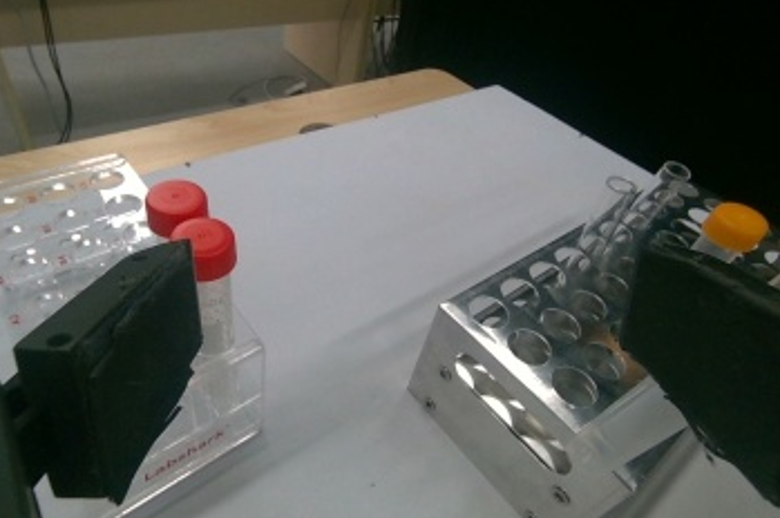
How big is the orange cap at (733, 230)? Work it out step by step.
Physical size ≈ 2.0 cm
Edge pixels: (722, 247), (748, 208)
Size in pixels = √((748 - 722)² + (247 - 208)²) = 47 px
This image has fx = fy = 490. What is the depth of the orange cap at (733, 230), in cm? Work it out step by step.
Distance from the camera = focal length · physical size / size in pixels = 490 · 2.0 / 47 = 20.9 cm
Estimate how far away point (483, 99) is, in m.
0.56
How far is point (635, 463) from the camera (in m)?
0.18
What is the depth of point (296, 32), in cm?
215.6
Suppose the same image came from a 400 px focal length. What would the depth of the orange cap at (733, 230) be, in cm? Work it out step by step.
Distance from the camera = focal length · physical size / size in pixels = 400 · 2.0 / 47 = 17.0 cm
